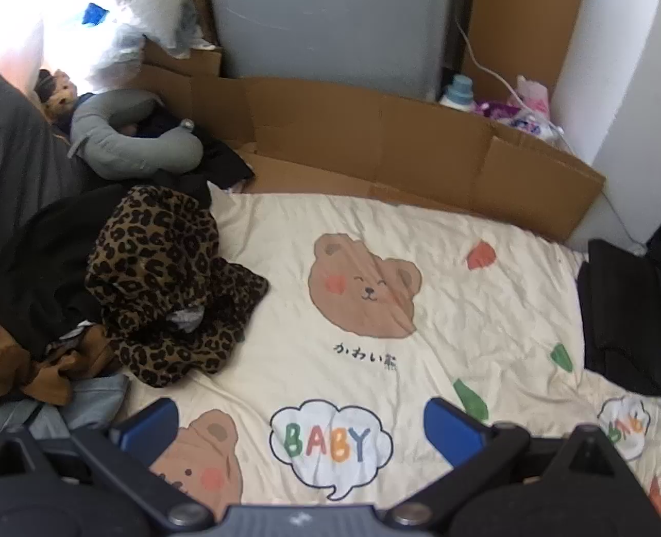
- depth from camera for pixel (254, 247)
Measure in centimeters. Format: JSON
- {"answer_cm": 69.7}
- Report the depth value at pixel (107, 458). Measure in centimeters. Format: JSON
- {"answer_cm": 6.8}
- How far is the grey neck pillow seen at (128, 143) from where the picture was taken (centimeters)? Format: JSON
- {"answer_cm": 61.8}
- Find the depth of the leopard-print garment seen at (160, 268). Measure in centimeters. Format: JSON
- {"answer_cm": 49.1}
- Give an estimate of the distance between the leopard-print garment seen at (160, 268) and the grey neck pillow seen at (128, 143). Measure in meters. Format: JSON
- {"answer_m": 0.310}
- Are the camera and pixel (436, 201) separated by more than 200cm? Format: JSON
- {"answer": false}
